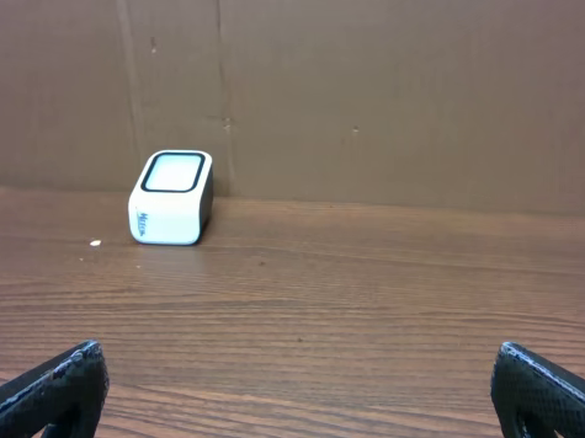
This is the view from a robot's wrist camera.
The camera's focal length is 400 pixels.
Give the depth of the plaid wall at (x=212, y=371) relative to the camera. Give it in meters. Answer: No plaid wall in this image
